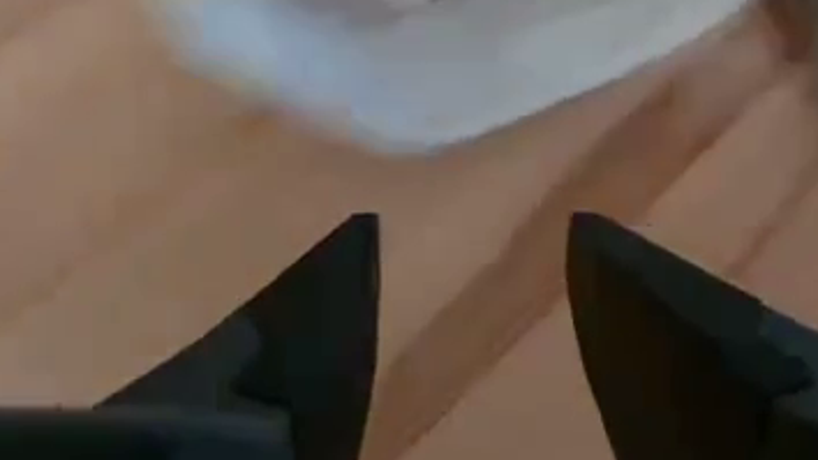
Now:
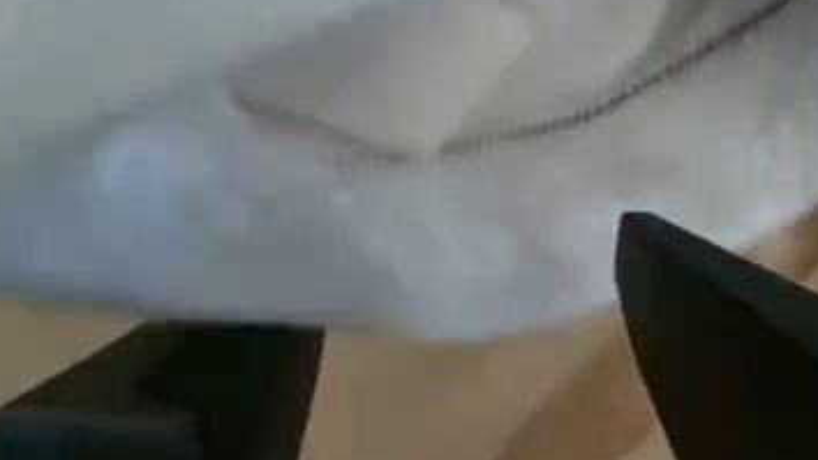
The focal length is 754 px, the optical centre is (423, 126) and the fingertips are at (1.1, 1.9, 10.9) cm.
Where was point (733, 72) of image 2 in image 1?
out of view
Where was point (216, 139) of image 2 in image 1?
[270, 15]
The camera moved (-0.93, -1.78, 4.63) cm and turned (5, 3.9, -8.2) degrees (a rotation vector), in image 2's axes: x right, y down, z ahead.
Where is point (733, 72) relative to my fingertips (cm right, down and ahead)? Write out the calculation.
Match in image 1: out of view, so can't triangulate
Depth ≈ 14.0 cm
Right of the camera = (x - centre x) × depth / focal length = (733 - 423) × 14.0 / 754 = 5.8 cm
Down from the camera = (y - centre y) × depth / focal length = (72 - 126) × 14.0 / 754 = -1.0 cm
Offset = (right, down, depth) - fingertips = (5.8, -1.0, 14.0) - (1.1, 1.9, 10.9) = (4.7, -2.9, 3.1) cm
Is that point where the fingertips would close? no
